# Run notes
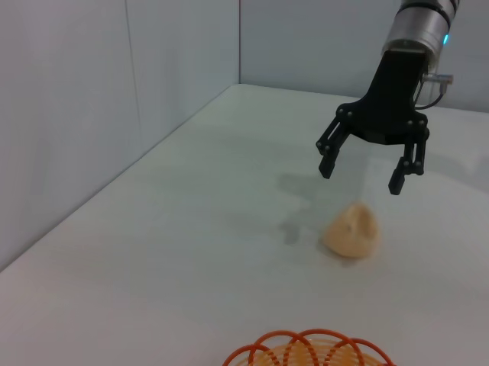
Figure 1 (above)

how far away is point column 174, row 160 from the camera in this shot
roughly 27.2 inches
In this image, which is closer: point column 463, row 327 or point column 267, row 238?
point column 463, row 327
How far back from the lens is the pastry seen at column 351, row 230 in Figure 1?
roughly 18.8 inches
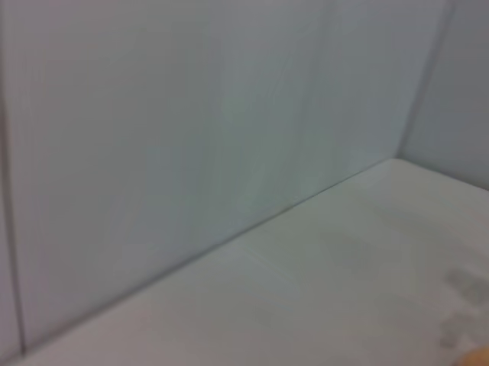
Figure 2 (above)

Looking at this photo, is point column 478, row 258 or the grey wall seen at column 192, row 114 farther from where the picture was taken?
point column 478, row 258
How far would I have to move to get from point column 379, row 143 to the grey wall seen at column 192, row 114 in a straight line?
roughly 19.4 inches
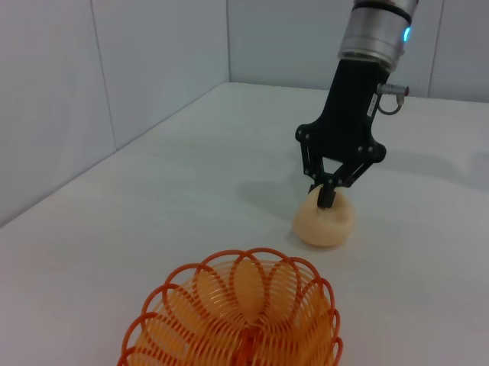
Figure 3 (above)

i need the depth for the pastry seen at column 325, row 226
roughly 17.1 inches
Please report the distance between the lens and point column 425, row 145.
roughly 26.0 inches
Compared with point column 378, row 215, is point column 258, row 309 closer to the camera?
yep
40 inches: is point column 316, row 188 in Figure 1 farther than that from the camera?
nope
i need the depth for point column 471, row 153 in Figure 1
roughly 28.5 inches
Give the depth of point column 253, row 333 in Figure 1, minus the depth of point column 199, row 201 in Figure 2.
-4.7 inches
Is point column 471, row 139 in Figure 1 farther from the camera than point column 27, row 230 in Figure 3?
yep
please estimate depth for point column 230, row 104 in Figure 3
roughly 32.7 inches
